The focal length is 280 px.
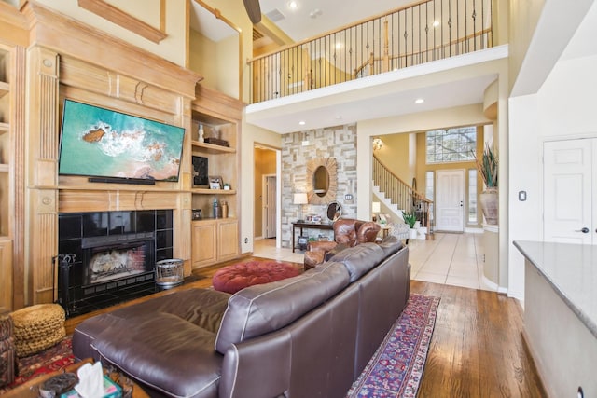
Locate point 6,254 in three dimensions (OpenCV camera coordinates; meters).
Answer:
(-2.89, 0.55, 2.77)

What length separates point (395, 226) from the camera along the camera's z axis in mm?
7137

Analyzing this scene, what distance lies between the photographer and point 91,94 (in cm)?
350

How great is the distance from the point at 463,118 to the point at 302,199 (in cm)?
346

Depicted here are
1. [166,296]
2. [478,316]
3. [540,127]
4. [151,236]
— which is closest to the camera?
[166,296]

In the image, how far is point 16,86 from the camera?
286 centimetres

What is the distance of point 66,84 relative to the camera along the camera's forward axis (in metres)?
3.21

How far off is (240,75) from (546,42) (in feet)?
15.9

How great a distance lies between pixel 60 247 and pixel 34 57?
2.04 meters

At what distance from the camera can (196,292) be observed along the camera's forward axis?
7.32 ft

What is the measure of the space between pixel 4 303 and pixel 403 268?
3.97m

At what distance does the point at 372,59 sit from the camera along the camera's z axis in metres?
5.09

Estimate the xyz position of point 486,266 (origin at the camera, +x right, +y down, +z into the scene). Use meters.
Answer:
(2.70, 0.96, 4.01)

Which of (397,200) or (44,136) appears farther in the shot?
(397,200)

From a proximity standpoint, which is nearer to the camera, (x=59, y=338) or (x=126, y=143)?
(x=59, y=338)

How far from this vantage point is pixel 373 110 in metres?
4.96

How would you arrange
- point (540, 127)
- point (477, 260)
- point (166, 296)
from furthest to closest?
point (477, 260)
point (540, 127)
point (166, 296)

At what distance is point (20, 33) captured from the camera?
9.52ft

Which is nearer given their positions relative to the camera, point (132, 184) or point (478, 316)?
point (478, 316)

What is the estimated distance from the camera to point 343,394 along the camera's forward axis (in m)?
1.64

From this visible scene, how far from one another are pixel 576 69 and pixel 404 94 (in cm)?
193

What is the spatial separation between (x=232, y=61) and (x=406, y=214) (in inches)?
242

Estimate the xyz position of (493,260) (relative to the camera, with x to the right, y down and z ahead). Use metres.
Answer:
(2.63, 0.83, 3.77)
